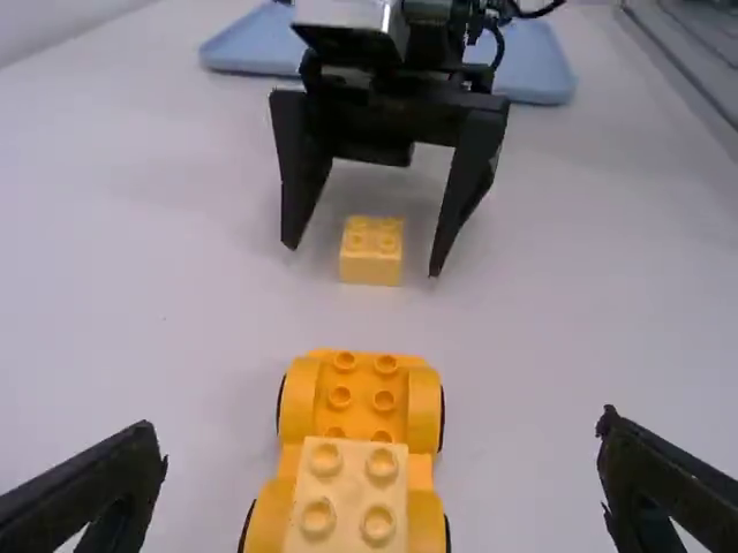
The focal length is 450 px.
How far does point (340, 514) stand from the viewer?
0.406 feet

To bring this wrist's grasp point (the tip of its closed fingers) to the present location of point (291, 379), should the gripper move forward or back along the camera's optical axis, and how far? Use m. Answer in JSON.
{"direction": "forward", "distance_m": 0.065}

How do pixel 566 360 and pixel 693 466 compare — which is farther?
pixel 566 360

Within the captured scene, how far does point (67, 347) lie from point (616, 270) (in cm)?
29.0

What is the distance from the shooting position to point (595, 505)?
6.52 inches

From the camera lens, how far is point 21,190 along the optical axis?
29.3 centimetres

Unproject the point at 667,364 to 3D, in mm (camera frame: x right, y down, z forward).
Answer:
(138, 40, 214)

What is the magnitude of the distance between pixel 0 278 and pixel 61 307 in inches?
1.78

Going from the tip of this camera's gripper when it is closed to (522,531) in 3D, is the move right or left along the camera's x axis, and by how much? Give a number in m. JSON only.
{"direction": "right", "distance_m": 0.051}

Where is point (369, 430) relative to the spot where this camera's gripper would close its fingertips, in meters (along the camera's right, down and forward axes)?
(-0.004, 0.018, 0.064)

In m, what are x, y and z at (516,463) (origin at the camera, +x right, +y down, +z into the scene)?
(0.054, 0.072, 0.176)

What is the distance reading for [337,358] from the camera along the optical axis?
176 millimetres

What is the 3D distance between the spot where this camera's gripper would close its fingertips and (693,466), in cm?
5.5

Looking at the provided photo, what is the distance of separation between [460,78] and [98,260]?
0.22 m

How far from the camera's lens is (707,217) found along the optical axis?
30.6 centimetres

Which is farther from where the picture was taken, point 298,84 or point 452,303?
point 298,84

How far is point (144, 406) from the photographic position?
0.611 feet

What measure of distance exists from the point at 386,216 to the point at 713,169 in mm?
272

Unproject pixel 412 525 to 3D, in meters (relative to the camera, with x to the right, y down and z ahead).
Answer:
(0.009, 0.068, 0.125)

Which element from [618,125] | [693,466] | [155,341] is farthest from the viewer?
[618,125]

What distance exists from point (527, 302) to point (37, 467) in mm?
227

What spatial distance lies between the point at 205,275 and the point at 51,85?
1.069 ft

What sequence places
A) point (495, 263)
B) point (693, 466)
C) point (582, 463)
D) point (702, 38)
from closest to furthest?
point (693, 466) → point (582, 463) → point (495, 263) → point (702, 38)

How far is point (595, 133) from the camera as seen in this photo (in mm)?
391

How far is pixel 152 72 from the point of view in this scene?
44.7 centimetres

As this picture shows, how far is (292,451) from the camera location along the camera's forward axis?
0.498 ft

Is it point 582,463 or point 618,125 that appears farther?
point 618,125
